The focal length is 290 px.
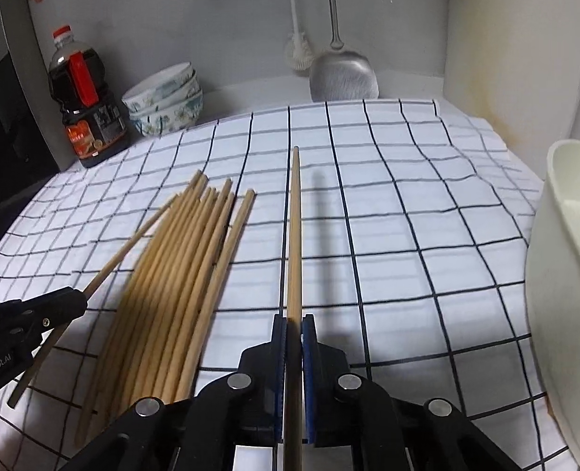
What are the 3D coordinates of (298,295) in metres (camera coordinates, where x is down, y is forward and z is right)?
(0.028, 0.132, 0.004)

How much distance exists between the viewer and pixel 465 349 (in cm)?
12.8

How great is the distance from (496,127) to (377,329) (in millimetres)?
333

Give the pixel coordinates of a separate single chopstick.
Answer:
(293,228)

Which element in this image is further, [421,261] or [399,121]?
[399,121]

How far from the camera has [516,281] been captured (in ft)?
0.484

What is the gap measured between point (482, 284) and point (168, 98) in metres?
0.396

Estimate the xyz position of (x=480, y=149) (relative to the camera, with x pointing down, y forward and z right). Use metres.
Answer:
(-0.104, 0.270, 0.217)

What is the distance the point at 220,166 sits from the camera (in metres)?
0.299

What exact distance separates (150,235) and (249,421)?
0.692 feet

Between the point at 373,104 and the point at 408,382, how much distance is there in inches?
12.39

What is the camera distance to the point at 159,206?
10.37 inches

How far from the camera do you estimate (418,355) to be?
13.1cm

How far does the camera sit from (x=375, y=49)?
38.4 cm

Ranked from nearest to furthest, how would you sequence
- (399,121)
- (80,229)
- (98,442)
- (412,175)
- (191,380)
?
(98,442)
(191,380)
(412,175)
(80,229)
(399,121)

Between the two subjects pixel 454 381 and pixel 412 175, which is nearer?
pixel 454 381

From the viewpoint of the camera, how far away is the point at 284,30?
0.364m

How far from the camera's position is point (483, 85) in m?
0.296
